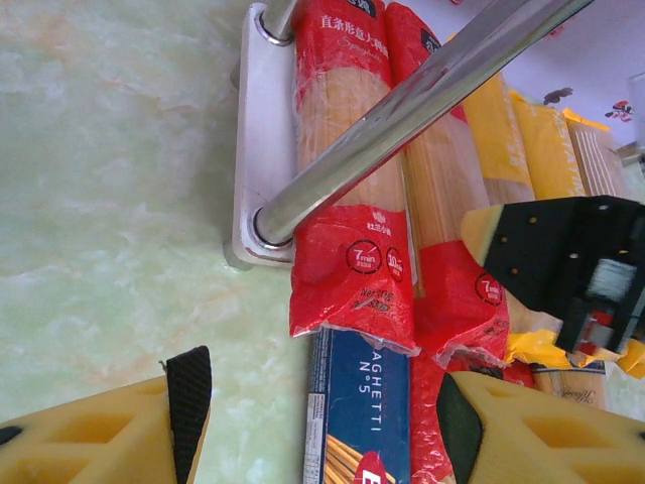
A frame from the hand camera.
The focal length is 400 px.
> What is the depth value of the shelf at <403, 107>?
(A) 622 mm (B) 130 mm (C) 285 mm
(B)
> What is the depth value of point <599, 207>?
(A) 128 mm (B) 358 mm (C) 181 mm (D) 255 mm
(C)
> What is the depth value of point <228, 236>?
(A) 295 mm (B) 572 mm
(A)
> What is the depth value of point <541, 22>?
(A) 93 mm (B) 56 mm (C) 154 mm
(A)
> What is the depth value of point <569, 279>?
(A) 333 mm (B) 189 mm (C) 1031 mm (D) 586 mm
(B)
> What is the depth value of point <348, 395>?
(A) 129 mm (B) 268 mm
(B)
